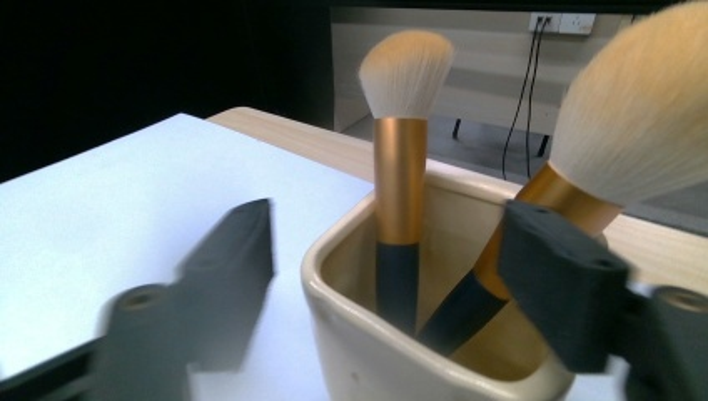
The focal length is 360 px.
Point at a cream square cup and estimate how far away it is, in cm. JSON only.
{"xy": [379, 366], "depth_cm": 10.0}
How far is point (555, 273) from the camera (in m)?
0.070
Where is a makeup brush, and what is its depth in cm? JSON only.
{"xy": [406, 62], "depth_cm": 12.1}
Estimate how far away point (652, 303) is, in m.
0.060
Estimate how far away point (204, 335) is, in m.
0.066
